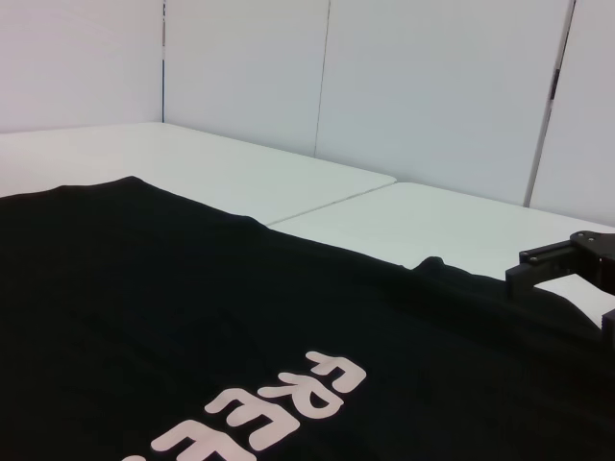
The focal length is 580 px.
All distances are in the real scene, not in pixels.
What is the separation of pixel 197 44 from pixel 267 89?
18.3cm

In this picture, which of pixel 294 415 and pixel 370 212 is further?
pixel 370 212

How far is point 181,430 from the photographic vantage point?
12.67 inches

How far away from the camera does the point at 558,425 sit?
0.354 metres

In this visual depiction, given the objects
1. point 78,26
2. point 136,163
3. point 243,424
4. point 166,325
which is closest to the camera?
point 243,424

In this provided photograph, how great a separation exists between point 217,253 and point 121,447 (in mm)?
274

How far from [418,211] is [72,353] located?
532mm

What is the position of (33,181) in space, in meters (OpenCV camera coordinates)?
(-0.334, -0.066, 0.738)

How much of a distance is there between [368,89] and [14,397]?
79.1 centimetres

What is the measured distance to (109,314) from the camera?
431mm

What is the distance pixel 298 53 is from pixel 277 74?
58mm

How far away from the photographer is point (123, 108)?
3.822ft

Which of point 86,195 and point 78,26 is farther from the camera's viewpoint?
point 78,26

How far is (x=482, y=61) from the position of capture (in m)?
0.885

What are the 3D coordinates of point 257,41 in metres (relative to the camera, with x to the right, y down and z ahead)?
(-0.081, -0.357, 1.089)

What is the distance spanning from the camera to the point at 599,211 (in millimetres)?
840

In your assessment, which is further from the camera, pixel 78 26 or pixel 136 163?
pixel 78 26

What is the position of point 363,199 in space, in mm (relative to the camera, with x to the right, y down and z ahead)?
(90, -50, 836)

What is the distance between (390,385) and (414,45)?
0.696m

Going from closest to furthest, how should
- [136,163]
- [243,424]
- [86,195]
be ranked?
[243,424] → [86,195] → [136,163]

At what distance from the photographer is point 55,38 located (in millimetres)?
1014

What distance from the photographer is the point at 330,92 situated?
1033mm

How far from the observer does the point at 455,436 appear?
33.4cm
